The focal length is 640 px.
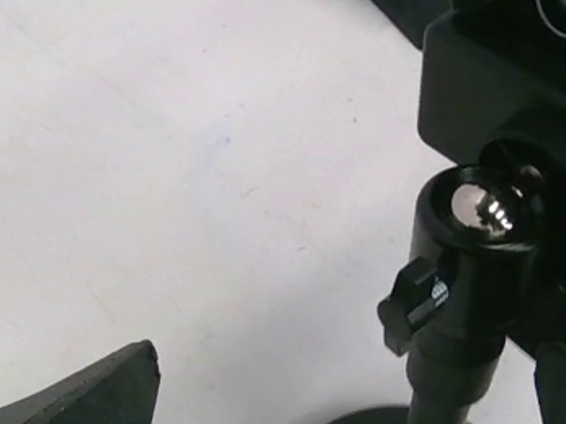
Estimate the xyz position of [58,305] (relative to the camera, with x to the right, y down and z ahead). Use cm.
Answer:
(-10.1, 4.3, 29.7)

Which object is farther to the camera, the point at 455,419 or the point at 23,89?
the point at 23,89

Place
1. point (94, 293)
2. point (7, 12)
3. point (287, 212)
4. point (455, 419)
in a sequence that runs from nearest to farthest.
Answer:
point (455, 419) < point (94, 293) < point (287, 212) < point (7, 12)

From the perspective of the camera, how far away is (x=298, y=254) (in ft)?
1.073

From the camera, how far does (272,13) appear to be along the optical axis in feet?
1.435

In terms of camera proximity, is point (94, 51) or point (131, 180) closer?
point (131, 180)

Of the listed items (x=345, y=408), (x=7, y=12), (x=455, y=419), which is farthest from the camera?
(x=7, y=12)

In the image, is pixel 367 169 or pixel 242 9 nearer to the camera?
pixel 367 169

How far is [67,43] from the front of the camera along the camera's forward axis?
39.9cm

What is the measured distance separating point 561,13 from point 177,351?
0.218 m

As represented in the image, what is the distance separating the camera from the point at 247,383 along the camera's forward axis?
0.283m

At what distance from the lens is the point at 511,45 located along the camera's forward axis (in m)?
0.133

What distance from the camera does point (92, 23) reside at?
41.1cm

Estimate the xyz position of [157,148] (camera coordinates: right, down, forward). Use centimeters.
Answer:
(-6.6, -3.3, 35.9)

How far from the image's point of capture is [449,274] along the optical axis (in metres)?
0.123

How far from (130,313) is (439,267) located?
0.205m

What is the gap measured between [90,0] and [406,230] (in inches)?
9.55

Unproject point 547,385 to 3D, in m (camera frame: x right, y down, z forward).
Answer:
(0.057, 0.037, 0.131)

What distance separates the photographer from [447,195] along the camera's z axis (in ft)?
0.424

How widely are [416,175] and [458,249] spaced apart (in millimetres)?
253

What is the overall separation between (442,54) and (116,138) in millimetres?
249

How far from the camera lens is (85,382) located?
0.117m

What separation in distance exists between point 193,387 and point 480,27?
0.200m
